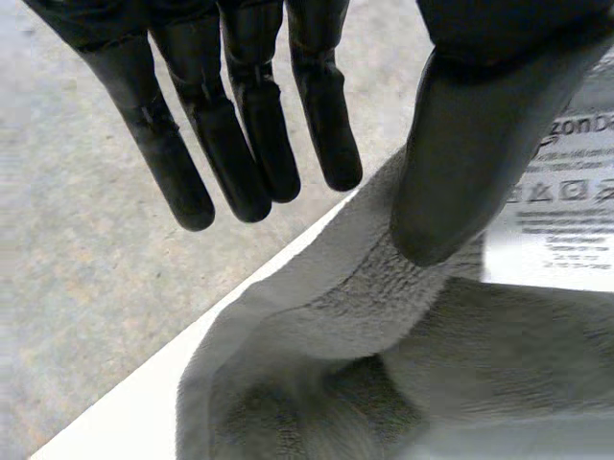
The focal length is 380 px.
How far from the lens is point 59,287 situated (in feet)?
1.83

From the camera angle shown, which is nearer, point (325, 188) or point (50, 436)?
point (50, 436)

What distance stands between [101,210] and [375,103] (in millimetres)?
565

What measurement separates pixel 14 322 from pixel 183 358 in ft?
0.82

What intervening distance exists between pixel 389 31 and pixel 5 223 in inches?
31.13

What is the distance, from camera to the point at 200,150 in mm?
640

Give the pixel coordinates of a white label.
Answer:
[560, 210]

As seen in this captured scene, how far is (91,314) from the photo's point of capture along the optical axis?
1.891 ft

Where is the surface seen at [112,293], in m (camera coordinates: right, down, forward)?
(-0.307, 0.095, 0.588)

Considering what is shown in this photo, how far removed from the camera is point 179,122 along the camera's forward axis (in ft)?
2.06

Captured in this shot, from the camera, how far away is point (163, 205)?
0.62 m

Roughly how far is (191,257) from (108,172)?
0.604 ft

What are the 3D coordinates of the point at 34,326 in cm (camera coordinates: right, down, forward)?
(-40.0, 13.6, 54.5)

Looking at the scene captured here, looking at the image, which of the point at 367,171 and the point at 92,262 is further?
the point at 367,171

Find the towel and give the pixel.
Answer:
(336, 316)

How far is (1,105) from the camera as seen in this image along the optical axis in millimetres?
521

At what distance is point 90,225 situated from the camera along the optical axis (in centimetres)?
57.3

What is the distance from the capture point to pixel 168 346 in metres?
0.61
